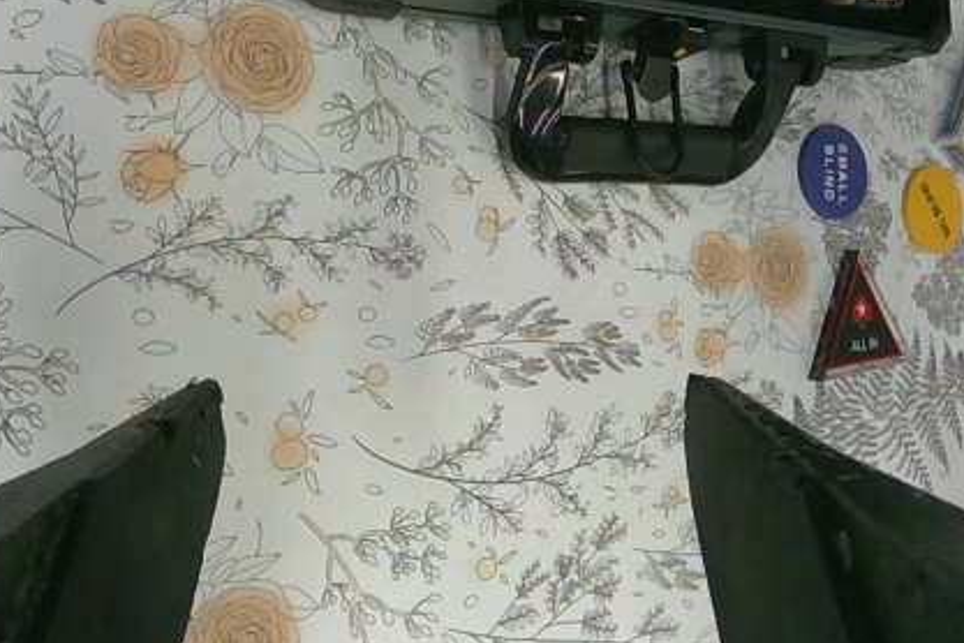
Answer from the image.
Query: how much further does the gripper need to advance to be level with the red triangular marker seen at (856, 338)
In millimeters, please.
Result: About 190 mm.
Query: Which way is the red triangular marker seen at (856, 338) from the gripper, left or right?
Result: Right.
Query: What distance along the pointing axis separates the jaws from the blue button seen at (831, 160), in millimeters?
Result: About 259 mm.
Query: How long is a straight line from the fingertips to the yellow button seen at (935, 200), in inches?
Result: About 17.2 in.
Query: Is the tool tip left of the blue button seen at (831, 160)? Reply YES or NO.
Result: YES.
